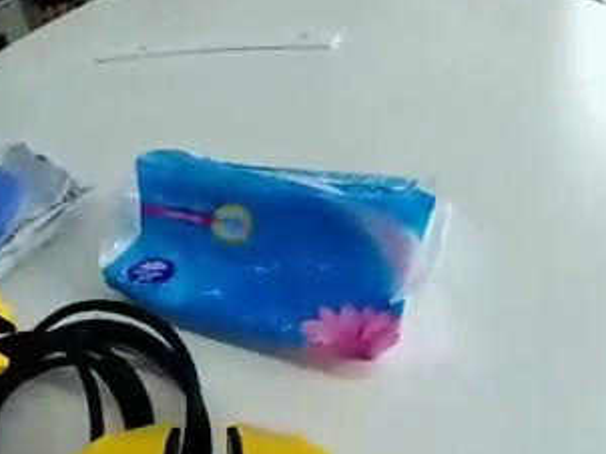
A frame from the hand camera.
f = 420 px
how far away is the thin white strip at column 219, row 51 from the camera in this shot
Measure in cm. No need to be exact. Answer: roughly 43 cm
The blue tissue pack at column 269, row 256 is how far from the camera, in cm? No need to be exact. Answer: roughly 18 cm
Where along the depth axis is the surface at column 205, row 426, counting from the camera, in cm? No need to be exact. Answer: roughly 13 cm
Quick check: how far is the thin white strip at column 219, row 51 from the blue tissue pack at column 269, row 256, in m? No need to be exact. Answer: roughly 0.33 m
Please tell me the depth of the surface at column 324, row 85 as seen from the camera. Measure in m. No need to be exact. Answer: roughly 0.33 m
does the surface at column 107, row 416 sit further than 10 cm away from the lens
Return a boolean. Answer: true
